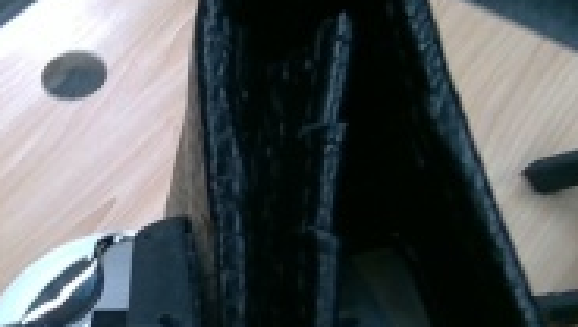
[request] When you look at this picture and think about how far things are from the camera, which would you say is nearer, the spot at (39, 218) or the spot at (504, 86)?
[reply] It's the spot at (39, 218).
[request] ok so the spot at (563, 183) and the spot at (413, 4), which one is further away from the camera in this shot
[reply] The spot at (563, 183) is further.
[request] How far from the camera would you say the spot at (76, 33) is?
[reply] The camera is 20.8 inches from the spot at (76, 33).
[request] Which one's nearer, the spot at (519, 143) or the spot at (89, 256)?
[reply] The spot at (89, 256), I think.
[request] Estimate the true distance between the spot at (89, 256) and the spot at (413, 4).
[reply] Around 8.7 inches.
